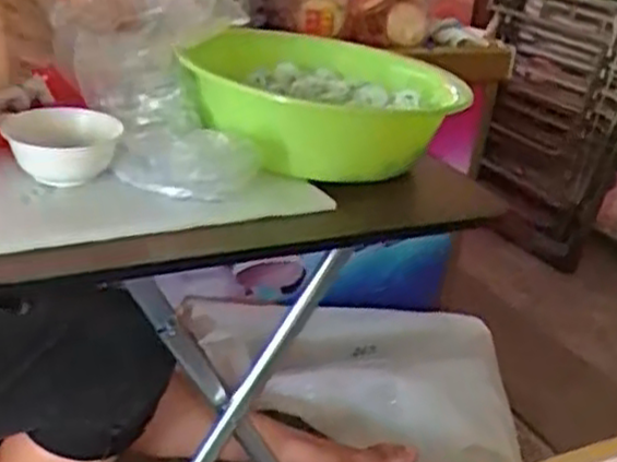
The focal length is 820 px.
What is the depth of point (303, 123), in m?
0.941
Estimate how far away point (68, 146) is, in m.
0.815
